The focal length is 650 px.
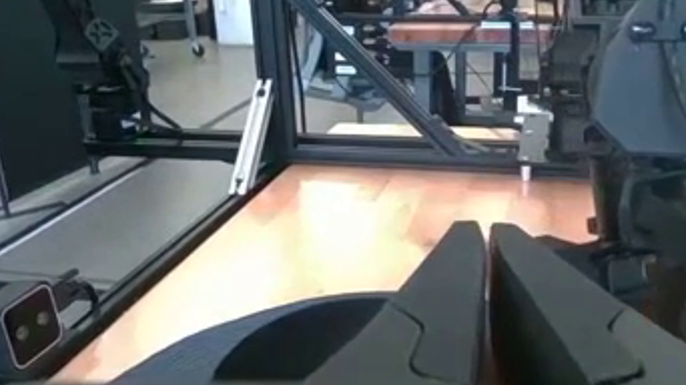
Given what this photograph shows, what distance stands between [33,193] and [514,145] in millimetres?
2610

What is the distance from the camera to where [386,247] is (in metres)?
0.65

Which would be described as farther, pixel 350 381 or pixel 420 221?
pixel 420 221

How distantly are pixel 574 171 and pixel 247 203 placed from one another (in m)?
0.40

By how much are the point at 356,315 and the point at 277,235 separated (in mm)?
270

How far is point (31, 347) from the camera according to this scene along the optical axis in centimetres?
47.1

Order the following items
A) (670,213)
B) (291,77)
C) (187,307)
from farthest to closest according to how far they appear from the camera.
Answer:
(291,77) > (187,307) > (670,213)

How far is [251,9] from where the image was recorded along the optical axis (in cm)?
82.7

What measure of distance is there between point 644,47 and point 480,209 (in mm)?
431

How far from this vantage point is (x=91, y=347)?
1.696 feet

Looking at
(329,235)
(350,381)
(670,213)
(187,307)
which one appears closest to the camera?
(350,381)

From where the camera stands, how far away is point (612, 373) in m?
0.06

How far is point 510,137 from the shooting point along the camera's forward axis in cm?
90.8

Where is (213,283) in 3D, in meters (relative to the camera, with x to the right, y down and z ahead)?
(-0.112, 0.080, 0.601)

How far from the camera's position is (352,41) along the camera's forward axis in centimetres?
85.8

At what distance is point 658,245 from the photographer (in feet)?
1.12

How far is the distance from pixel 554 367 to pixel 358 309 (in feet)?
1.21

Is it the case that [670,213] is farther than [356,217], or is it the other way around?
[356,217]

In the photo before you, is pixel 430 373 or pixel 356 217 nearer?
pixel 430 373

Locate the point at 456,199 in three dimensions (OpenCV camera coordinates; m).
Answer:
(0.134, 0.008, 0.752)

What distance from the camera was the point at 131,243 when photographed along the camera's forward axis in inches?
105.20

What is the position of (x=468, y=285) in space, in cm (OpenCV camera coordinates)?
(1.6, 1.2, 8.0)

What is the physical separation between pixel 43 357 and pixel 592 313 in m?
0.48
